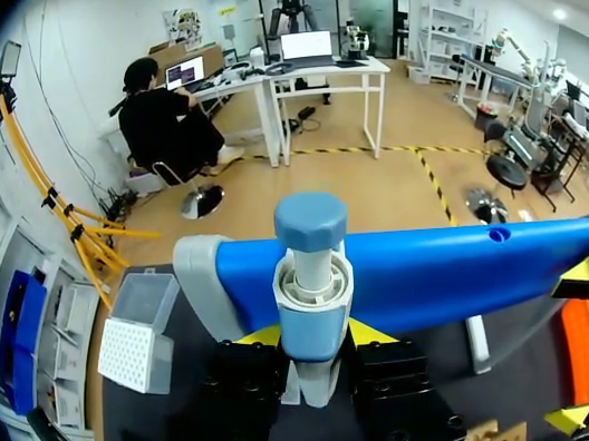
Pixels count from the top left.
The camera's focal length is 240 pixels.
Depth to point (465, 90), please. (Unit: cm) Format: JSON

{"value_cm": 277.4}

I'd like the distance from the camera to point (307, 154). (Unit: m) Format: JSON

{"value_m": 1.915}

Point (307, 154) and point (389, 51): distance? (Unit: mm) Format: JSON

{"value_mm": 4488}

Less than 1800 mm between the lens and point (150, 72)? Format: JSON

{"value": true}

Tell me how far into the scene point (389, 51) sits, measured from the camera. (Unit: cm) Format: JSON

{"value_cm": 409.9}

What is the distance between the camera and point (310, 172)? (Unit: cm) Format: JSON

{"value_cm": 176.1}

